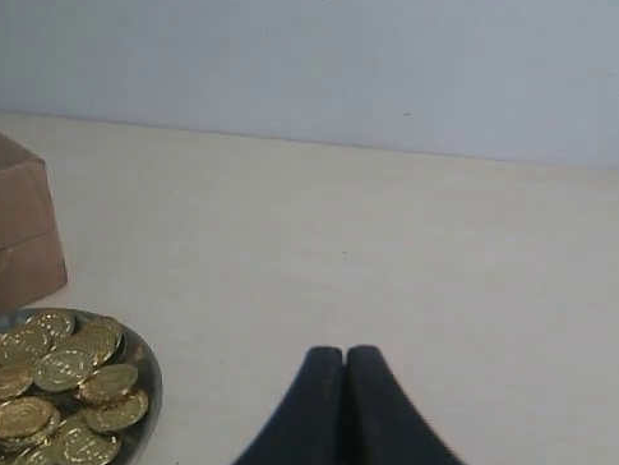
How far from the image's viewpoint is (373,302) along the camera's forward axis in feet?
1.530

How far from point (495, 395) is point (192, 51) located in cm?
50.6

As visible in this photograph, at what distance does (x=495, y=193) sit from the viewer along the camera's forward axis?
2.005 ft

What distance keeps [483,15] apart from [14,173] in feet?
1.412

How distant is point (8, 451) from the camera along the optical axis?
355mm

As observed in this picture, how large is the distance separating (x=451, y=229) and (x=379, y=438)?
485 mm

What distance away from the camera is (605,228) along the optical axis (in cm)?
55.1

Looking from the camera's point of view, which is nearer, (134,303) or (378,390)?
(378,390)

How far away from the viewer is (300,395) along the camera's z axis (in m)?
0.095

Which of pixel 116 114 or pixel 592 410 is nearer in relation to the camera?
pixel 592 410

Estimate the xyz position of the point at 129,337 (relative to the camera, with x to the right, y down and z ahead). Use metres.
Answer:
(-0.116, 0.068, 0.417)

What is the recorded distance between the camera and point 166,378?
40.3cm

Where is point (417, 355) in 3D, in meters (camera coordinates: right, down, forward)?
(0.072, 0.081, 0.415)

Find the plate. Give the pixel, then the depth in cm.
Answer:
(149, 376), 38.5 cm

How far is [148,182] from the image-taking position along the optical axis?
0.644 metres

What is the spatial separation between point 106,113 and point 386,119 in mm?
351

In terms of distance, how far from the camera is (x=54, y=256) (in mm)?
474
